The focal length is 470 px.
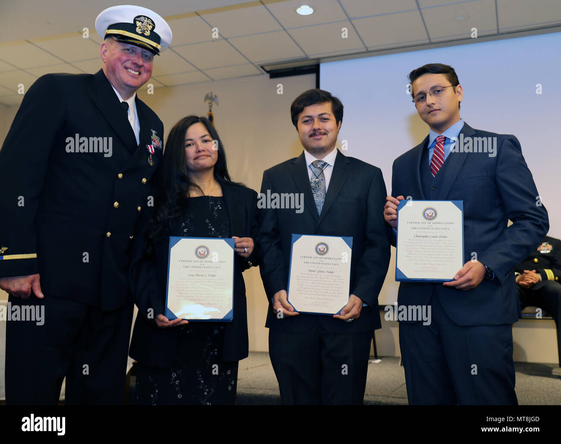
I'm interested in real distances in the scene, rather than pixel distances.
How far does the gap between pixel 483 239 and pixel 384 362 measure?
319 cm

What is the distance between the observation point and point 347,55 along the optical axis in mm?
5570

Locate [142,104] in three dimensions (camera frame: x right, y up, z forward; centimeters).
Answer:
(-64, 54, 215)

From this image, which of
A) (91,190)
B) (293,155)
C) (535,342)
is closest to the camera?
(91,190)

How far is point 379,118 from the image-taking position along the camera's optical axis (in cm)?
539

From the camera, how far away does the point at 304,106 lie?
226cm

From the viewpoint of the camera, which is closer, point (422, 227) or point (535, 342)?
point (422, 227)

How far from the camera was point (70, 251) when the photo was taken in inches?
69.8

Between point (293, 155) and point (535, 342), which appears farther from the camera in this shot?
point (293, 155)

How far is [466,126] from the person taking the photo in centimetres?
205

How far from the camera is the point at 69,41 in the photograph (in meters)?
5.48

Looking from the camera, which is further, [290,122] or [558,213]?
[290,122]

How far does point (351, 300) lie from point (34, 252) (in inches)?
49.0

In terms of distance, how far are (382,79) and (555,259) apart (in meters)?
2.65

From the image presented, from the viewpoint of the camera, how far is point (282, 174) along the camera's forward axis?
89.4 inches

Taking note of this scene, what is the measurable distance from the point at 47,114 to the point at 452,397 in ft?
6.40

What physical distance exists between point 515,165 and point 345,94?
12.8 feet

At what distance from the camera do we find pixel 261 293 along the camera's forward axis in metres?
5.97

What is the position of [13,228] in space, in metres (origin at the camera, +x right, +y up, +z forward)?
(-0.94, -0.02, 1.63)

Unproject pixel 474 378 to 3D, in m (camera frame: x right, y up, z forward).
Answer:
(0.75, -0.60, 1.80)

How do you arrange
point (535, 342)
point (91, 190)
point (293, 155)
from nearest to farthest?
point (91, 190) → point (535, 342) → point (293, 155)

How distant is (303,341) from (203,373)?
17.9 inches

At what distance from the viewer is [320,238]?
2.02 m
